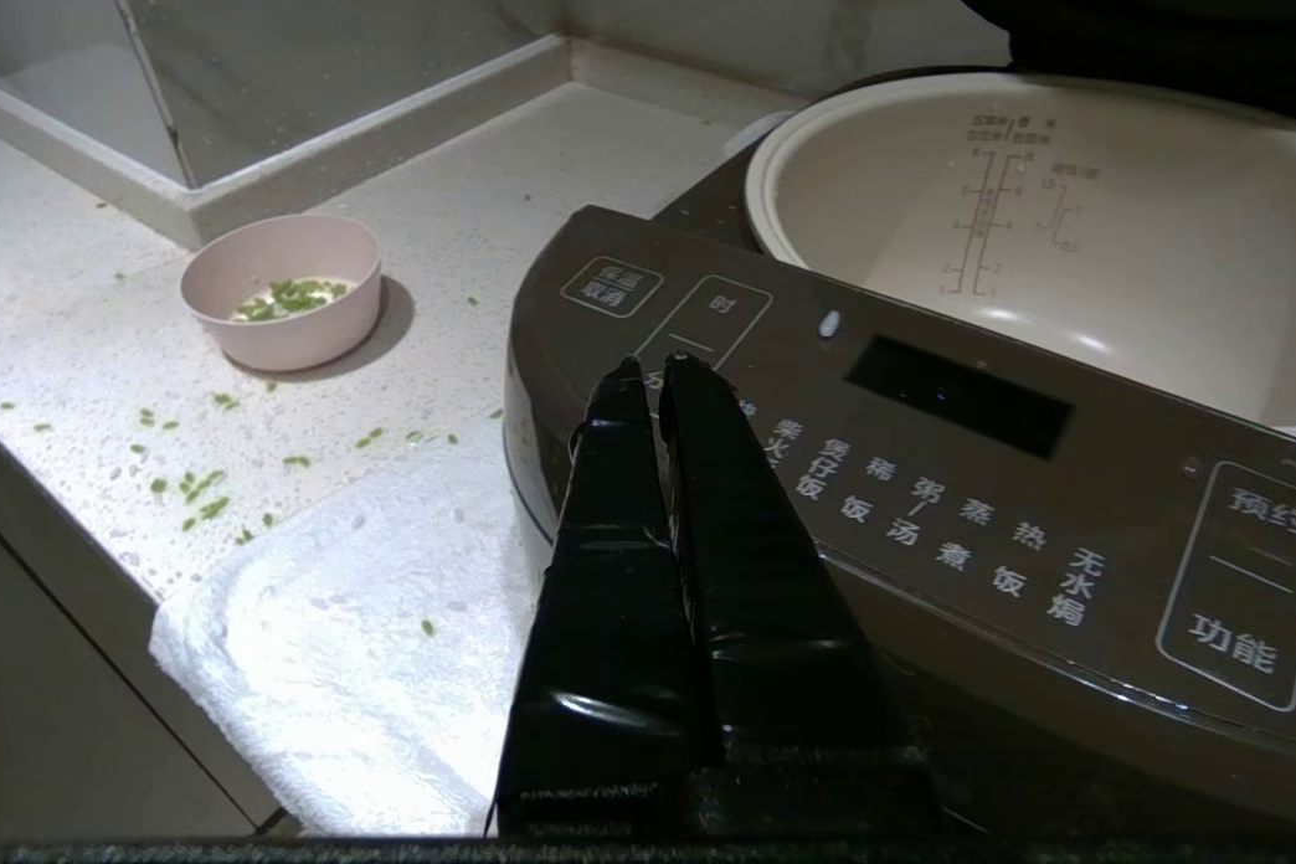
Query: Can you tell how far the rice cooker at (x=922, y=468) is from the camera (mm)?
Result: about 152 mm
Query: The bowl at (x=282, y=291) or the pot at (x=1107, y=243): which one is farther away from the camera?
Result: the bowl
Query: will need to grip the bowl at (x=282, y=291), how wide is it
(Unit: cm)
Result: about 12.0 cm
